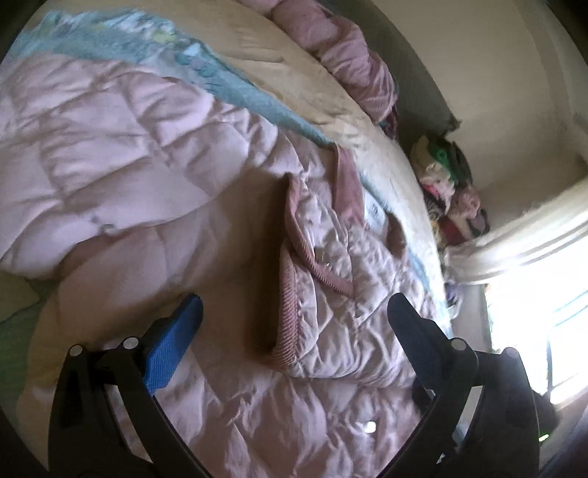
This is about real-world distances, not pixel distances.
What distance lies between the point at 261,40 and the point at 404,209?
70.2cm

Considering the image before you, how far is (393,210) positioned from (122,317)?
620 mm

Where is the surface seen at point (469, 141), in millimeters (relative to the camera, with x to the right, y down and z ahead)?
(1695, -899, 1554)

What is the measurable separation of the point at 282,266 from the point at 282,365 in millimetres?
57

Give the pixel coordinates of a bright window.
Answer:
(544, 313)

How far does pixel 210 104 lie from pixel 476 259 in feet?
6.723

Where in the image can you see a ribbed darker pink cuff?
(290, 316)

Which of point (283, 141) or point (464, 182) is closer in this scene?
point (283, 141)

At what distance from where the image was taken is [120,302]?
0.074 m

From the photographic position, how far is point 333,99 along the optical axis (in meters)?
0.645

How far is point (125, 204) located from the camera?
0.089 metres

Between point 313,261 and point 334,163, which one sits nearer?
point 313,261

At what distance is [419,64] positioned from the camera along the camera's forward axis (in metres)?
1.175

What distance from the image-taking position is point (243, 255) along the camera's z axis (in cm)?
14.1

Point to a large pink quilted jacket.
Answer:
(331, 265)

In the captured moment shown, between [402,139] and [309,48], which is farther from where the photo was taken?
[402,139]

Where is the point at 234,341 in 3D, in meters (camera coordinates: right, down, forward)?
(-0.033, 0.060, 0.114)

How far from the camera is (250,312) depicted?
0.130m

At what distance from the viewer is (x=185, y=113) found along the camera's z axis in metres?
0.133

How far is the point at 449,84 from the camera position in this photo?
1.262 meters
